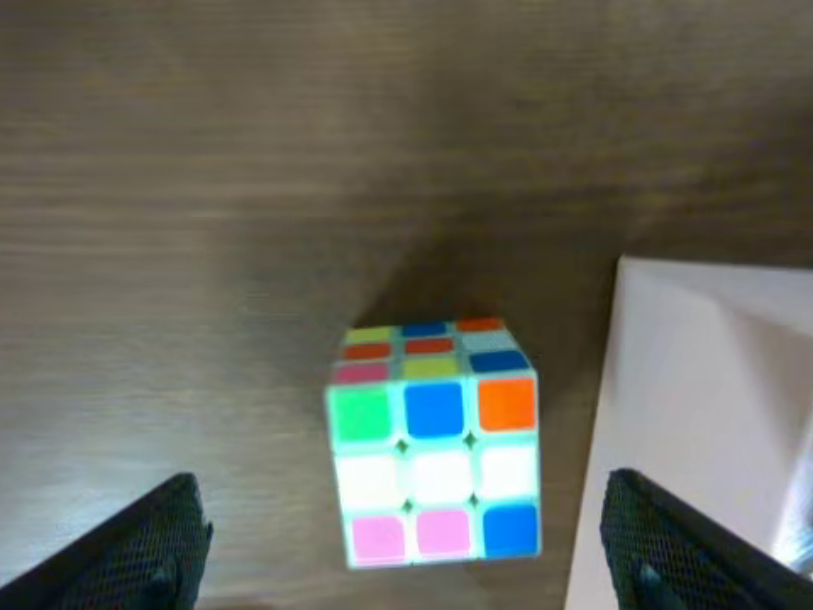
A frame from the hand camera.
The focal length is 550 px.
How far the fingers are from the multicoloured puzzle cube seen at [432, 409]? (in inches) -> ~2.2 inches
